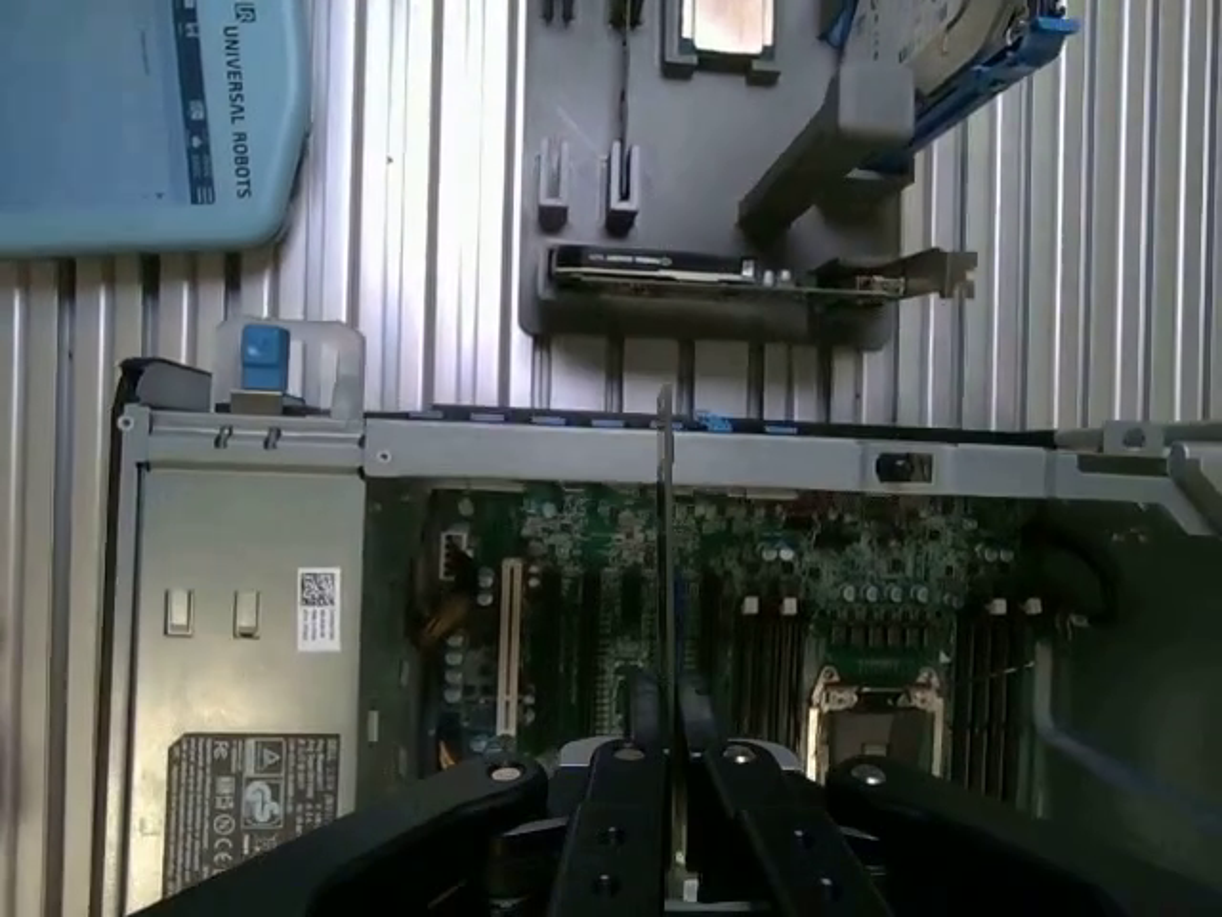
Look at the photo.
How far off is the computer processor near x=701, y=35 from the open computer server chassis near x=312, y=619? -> About 346 mm
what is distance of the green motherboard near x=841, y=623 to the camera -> About 401 mm
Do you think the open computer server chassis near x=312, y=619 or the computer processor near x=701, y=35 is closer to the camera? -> The open computer server chassis
